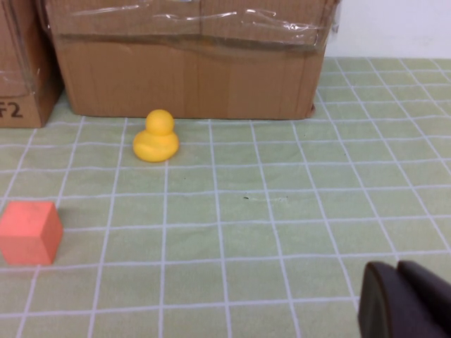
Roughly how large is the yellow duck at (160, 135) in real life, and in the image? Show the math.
Real size ≈ 5.2 cm
Edge pixels: (146, 160), (172, 116)
Apparent size = √((172 − 146)² + (160 − 116)²) = 51 px
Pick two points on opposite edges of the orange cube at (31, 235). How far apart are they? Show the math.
Real size ≈ 4.9 cm
Edge pixels: (31, 201), (31, 264)
Apparent size = 264 − 201 = 63 px
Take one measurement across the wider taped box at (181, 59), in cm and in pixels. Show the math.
Real size ≈ 27.4 cm
Edge pixels: (58, 59), (322, 59)
Apparent size = 322 − 58 = 264 px
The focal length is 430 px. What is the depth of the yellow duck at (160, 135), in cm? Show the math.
Distance = focal length × real size ÷ apparent size = 430 × 5.2 ÷ 51 = 43.8 cm
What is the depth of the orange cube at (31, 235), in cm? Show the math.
Distance = focal length × real size ÷ apparent size = 430 × 4.9 ÷ 63 = 33.4 cm
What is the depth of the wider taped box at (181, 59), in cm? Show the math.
Distance = focal length × real size ÷ apparent size = 430 × 27.4 ÷ 264 = 44.6 cm
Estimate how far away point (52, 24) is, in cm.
41.8
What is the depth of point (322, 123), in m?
0.503
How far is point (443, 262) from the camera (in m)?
0.354
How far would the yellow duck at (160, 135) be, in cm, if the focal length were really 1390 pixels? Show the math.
Distance = focal length × real size ÷ apparent size = 1390 × 5.2 ÷ 51 = 141.7 cm
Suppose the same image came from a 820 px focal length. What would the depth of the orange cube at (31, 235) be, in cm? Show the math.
Distance = focal length × real size ÷ apparent size = 820 × 4.9 ÷ 63 = 63.8 cm
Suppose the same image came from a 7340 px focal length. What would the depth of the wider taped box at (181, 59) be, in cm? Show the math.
Distance = focal length × real size ÷ apparent size = 7340 × 27.4 ÷ 264 = 761.8 cm
